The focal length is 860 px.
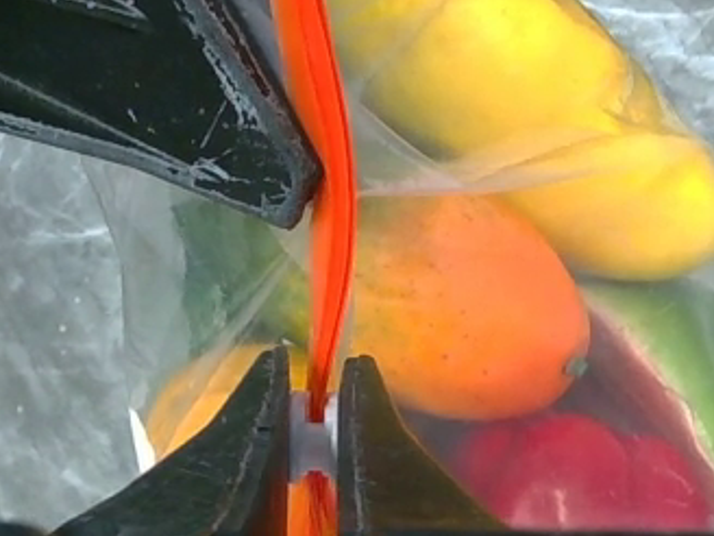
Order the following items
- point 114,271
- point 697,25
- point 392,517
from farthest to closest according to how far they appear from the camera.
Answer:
point 114,271, point 697,25, point 392,517

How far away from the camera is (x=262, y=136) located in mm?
126

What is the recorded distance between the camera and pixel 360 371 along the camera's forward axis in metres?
0.13

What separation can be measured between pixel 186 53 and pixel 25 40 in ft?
0.10

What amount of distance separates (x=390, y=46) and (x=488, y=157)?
0.03 m

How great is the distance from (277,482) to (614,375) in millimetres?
111

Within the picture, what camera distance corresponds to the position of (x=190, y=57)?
0.408 ft

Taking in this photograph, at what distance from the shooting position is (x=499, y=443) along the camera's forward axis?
0.19 m

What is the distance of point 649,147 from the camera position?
19.2 centimetres

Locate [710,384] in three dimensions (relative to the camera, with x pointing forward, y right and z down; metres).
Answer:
(0.190, 0.078, 0.026)

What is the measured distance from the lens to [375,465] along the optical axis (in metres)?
0.09

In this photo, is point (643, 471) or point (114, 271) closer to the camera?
point (643, 471)

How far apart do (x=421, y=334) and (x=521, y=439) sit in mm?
32

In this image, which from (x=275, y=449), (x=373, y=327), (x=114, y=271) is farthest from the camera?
(x=114, y=271)

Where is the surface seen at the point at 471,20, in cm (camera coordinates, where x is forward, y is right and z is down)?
(18.3, 2.4, -5.3)

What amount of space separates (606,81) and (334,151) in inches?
3.52

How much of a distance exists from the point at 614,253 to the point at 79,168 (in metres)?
0.30

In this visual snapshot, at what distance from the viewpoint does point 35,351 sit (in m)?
0.41

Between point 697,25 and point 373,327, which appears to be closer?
point 373,327

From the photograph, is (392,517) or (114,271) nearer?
(392,517)

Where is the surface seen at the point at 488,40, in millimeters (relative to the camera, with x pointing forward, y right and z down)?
(183, 28, -49)

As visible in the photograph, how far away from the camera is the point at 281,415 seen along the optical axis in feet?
0.38

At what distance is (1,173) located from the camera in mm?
422
